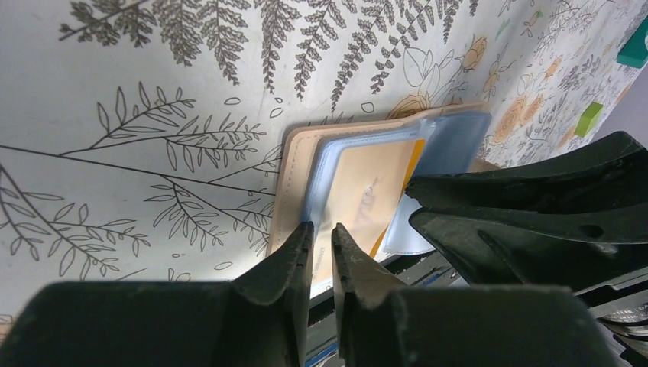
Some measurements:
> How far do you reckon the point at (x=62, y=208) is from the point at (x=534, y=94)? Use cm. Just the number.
31.2
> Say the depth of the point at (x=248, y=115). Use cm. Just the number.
10.4
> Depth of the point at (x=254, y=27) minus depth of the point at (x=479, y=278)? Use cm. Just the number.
-9.3
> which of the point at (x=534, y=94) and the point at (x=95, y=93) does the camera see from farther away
point at (x=534, y=94)
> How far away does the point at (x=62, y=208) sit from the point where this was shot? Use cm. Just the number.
8.3
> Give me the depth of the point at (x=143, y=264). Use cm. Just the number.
10.9
